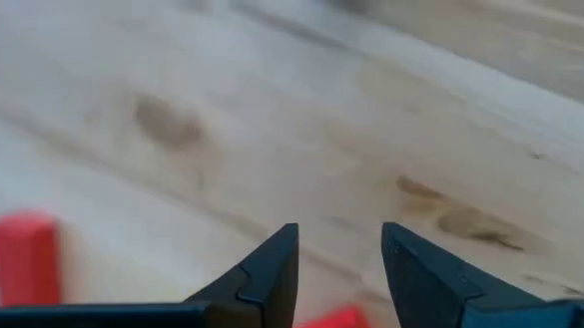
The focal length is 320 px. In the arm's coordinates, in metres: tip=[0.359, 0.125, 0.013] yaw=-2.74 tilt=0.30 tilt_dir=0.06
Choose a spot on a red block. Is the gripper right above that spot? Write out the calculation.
Red block: at (24, 230)
Spot straight below the gripper: (355, 214)
Offset right in the picture ≈ -0.155 m
Offset up in the picture ≈ -0.018 m
Picture right, in the arm's axes = (cos(yaw), sin(yaw)) = (cos(-2.74), sin(-2.74)) = (-0.920, -0.391)
Picture up, in the arm's axes = (-sin(yaw), cos(yaw)) = (0.391, -0.920)
Move = offset right × picture right + offset up × picture up = -0.155 × (-0.920, -0.391) + (-0.018) × (0.391, -0.920) = (0.136, 0.077) m
Goal = tip + move = (0.359, 0.125) + (0.136, 0.077) = (0.495, 0.202) m
Length of the move = √(0.136² + 0.077²) = 0.156 m
Lined up (within 0.02 m)? 0.156 ≥ 0.02, so no
